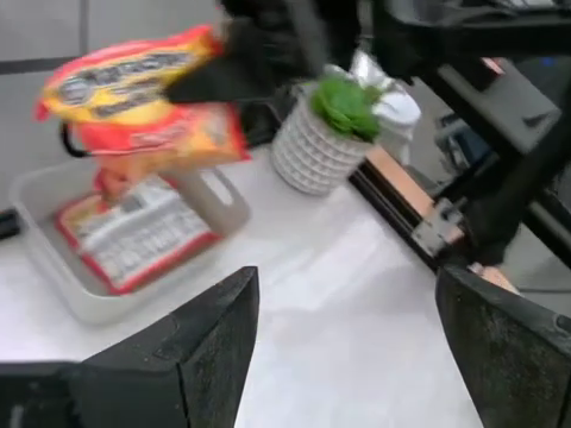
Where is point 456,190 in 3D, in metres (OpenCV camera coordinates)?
(0.476, -0.064, 1.040)

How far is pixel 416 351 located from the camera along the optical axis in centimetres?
53.8

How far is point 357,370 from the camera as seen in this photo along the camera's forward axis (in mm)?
478

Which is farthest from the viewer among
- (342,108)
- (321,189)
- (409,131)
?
(409,131)

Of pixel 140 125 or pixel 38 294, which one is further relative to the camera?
pixel 38 294

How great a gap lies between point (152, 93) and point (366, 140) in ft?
1.179

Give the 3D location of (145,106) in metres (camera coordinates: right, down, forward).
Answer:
(-0.095, -0.073, 0.270)

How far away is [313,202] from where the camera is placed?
624mm

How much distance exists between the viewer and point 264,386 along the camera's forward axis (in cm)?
41.4

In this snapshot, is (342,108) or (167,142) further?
(342,108)

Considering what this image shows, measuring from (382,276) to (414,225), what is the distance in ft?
0.499

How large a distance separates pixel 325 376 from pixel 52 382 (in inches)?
18.10

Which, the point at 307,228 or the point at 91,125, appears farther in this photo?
the point at 307,228

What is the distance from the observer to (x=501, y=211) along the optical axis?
55.7 centimetres

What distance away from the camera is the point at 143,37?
2.134m

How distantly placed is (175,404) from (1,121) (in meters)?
1.717

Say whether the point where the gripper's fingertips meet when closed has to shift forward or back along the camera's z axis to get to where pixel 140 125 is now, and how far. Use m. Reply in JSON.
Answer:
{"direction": "forward", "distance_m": 0.158}

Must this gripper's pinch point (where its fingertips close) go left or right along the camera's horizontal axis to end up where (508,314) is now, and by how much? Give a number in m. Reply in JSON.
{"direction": "right", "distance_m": 0.024}

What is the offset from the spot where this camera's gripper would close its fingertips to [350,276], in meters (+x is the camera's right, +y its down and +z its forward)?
(0.079, 0.073, 0.458)

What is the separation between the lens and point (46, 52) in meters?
1.714

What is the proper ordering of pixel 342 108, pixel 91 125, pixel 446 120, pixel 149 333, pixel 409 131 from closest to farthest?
1. pixel 149 333
2. pixel 91 125
3. pixel 342 108
4. pixel 409 131
5. pixel 446 120

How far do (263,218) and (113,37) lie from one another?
184.4 centimetres

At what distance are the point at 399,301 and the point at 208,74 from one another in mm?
444

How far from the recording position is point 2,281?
36.6cm

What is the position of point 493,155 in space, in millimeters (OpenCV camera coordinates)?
(555, -157, 987)

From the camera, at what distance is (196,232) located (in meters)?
0.442

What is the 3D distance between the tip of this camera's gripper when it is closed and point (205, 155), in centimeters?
20.8
